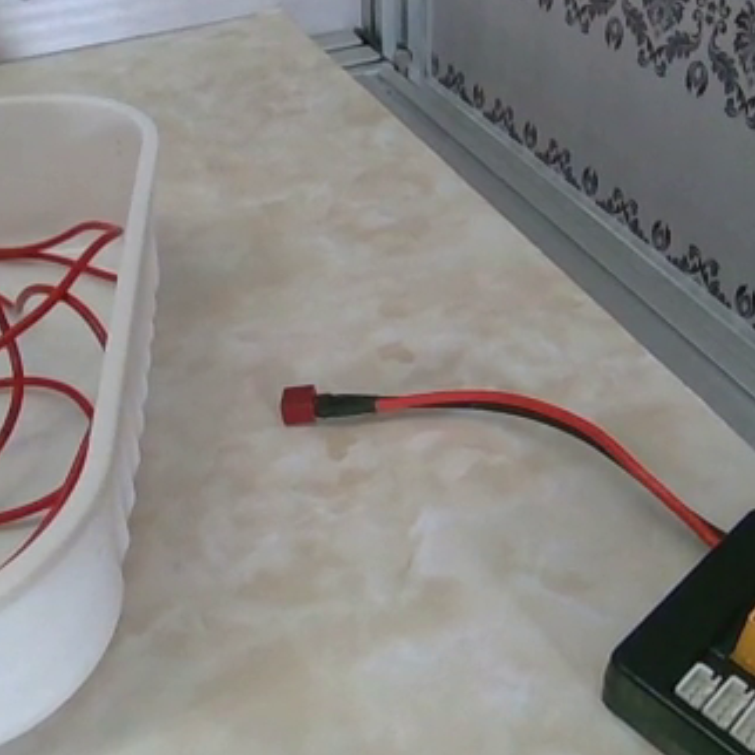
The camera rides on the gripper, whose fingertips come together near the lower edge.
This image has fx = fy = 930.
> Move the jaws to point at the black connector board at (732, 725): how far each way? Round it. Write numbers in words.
Right three inches and down three inches.
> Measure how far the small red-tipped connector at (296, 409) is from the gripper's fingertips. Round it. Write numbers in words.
Eight inches.
